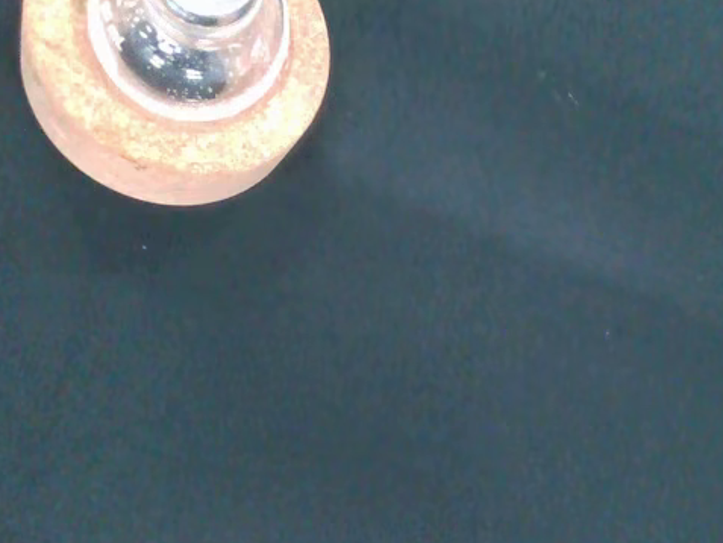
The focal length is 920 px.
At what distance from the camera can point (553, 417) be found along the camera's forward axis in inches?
11.95

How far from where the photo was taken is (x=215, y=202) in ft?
0.906

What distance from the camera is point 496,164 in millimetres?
314

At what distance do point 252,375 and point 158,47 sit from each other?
9.4 centimetres

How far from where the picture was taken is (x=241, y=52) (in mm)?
244

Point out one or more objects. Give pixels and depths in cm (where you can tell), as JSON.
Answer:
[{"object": "flask", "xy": [188, 40], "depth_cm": 23.7}, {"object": "ring", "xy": [173, 132]}]

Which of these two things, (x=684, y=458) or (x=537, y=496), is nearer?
(x=537, y=496)

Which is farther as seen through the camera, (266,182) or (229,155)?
(266,182)

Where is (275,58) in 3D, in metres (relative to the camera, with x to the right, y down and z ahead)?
(-0.023, -0.057, 0.254)

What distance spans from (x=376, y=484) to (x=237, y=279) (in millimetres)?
74

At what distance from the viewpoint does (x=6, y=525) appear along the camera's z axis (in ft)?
0.789

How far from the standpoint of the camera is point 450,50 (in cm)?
31.6

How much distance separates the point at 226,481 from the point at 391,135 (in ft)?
0.396

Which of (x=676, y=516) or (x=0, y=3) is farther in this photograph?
(x=676, y=516)

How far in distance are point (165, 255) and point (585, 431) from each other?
149 millimetres

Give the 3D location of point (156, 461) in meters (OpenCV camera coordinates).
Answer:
(-0.056, 0.052, 0.256)

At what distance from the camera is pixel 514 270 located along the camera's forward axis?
1.013 ft

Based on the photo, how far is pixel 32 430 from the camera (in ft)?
0.810
